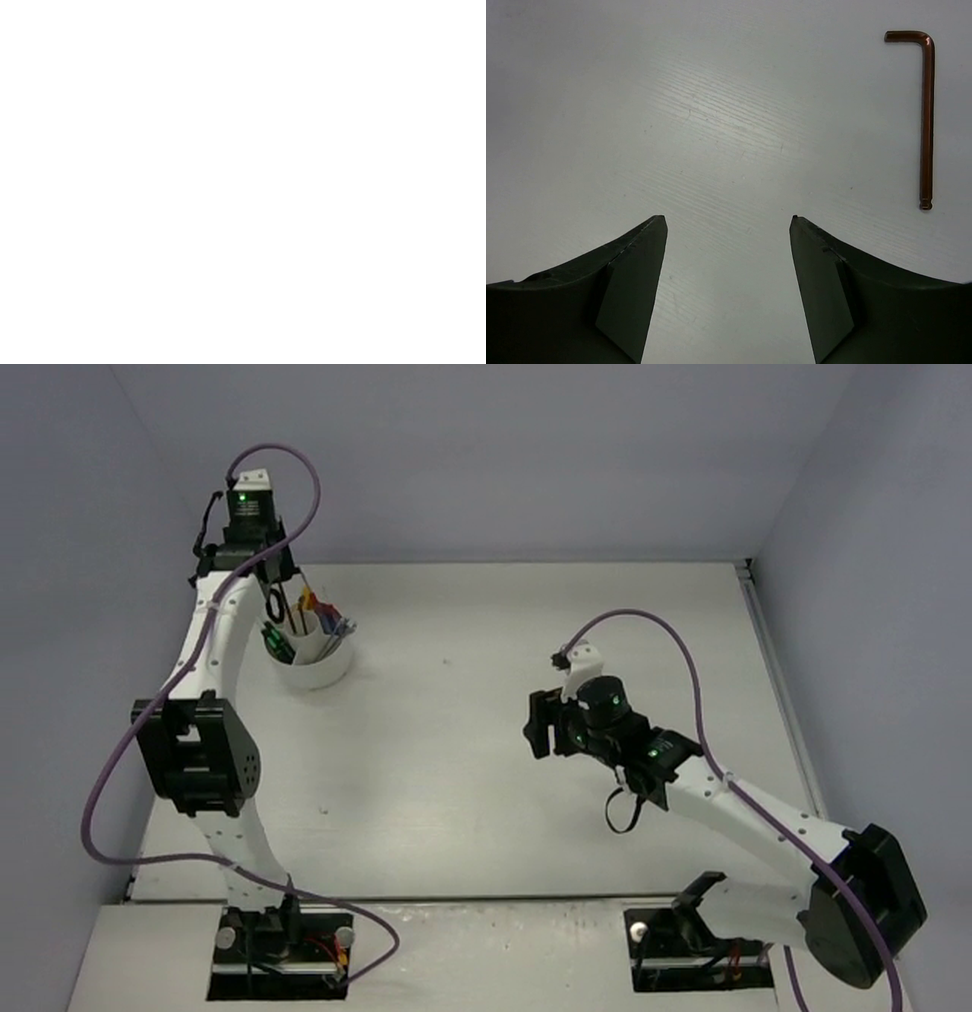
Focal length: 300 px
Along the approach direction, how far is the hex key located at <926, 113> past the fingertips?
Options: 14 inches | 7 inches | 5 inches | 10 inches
5 inches
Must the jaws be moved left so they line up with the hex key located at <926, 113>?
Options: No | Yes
No
